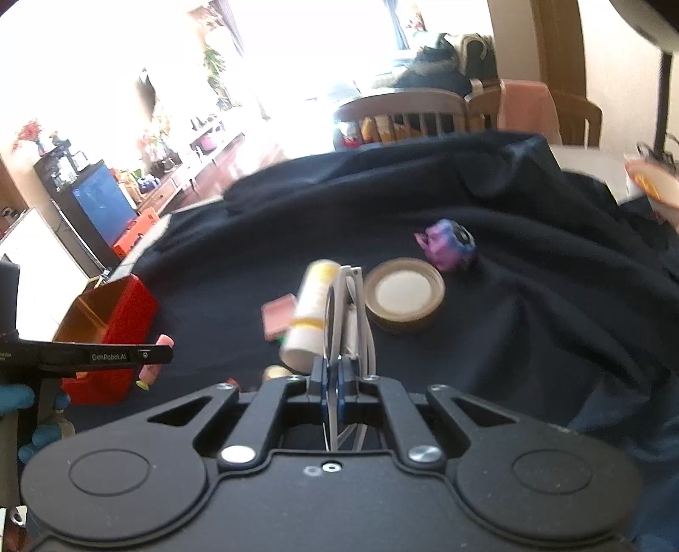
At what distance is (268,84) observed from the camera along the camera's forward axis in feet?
12.638

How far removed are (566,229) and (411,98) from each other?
0.749 meters

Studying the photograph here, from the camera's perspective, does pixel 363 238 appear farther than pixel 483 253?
Yes

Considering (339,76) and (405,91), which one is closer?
(405,91)

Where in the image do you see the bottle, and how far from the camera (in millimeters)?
[312, 314], 268 millimeters

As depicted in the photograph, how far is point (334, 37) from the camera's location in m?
3.362

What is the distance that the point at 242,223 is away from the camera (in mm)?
409

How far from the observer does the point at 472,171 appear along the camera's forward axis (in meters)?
0.347

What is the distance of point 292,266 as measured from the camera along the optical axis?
38.6cm

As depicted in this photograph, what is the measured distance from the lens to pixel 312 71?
3710 mm

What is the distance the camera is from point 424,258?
1.073ft

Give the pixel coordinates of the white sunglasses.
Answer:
(346, 314)

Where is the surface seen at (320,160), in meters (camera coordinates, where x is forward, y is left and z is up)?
(0.489, 0.023, 0.214)

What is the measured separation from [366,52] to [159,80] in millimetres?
2758

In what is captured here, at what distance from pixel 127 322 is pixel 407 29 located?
4.705 metres

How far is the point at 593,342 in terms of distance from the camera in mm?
182

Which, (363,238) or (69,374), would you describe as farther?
(363,238)

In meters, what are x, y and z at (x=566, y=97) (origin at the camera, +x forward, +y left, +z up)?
(0.590, -0.664, 0.555)

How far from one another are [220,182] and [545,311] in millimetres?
3262
